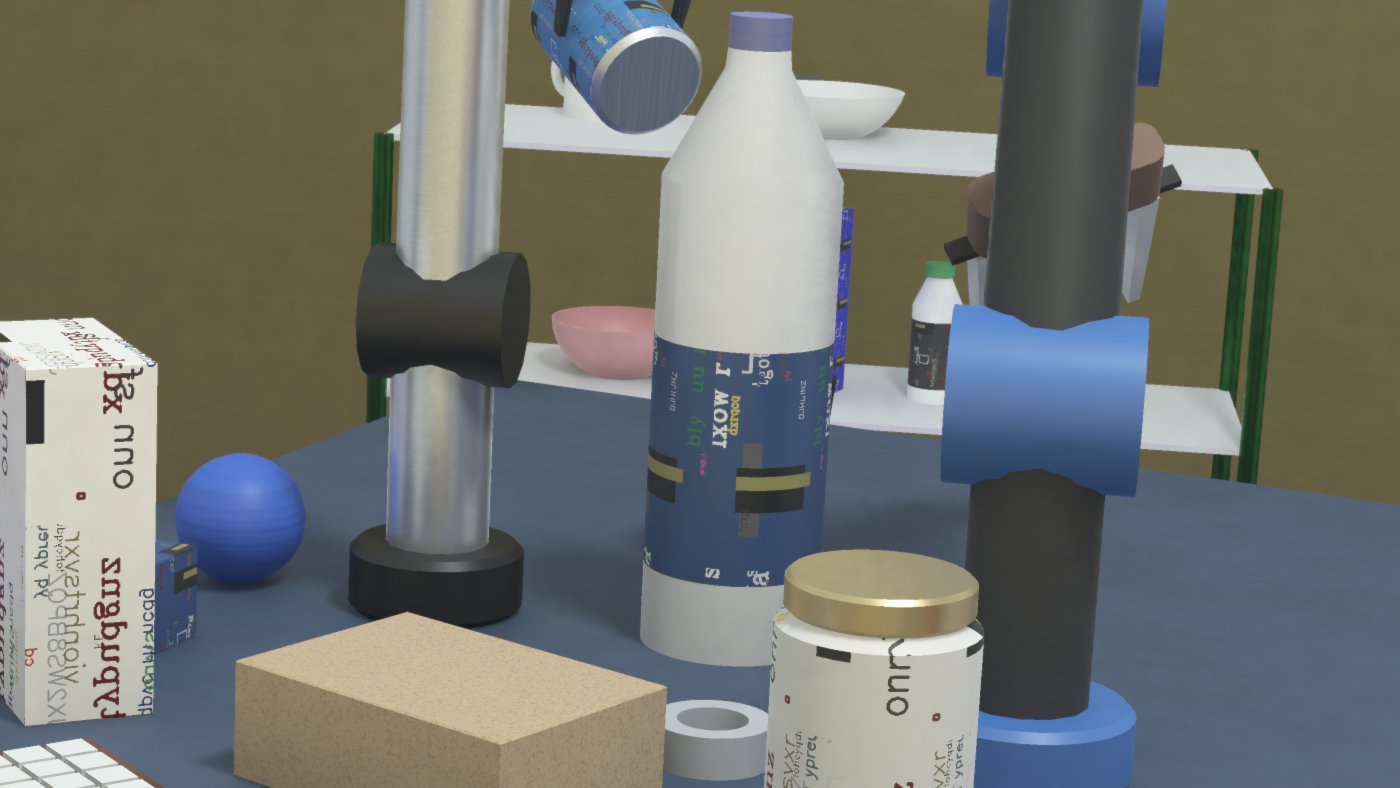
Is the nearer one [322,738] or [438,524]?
[322,738]

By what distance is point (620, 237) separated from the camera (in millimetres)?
4311

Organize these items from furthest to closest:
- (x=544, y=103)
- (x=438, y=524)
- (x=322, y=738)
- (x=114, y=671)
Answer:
(x=544, y=103) → (x=438, y=524) → (x=114, y=671) → (x=322, y=738)

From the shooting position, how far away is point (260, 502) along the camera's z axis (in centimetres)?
157.4

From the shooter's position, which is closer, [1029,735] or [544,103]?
[1029,735]

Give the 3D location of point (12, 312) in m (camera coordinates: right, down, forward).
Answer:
(-0.976, -0.116, 4.415)

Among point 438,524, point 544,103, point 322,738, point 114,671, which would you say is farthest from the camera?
point 544,103

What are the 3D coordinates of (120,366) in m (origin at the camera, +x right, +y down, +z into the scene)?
(-0.252, -0.012, 1.352)

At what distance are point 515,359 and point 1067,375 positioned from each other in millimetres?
351

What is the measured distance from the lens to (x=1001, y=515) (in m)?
1.323

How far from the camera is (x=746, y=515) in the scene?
4.894 feet

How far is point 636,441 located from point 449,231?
46.7cm

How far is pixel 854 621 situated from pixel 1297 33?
10.341 ft

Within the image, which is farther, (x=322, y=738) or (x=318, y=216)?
(x=318, y=216)

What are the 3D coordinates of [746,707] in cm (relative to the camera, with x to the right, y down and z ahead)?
(2.1, 14.0, 138.5)

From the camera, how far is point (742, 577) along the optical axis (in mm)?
1498

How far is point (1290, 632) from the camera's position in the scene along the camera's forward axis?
5.293 feet

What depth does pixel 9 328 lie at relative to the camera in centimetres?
141.3

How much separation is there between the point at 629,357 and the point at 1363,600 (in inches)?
62.43

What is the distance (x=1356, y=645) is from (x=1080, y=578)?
0.322 metres

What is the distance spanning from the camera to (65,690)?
1372 millimetres

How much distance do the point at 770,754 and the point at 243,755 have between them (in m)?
0.250

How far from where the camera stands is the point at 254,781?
4.304 feet
